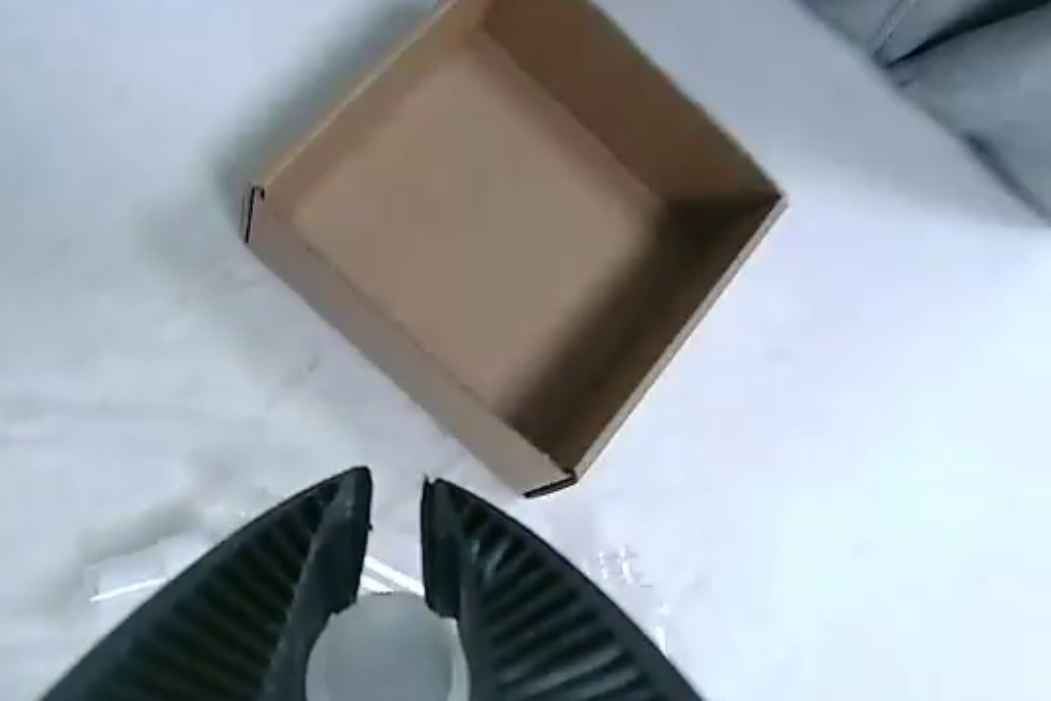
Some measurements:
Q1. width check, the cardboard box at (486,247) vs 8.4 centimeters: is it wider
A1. yes

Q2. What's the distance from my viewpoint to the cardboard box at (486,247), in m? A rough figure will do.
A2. approximately 0.37 meters

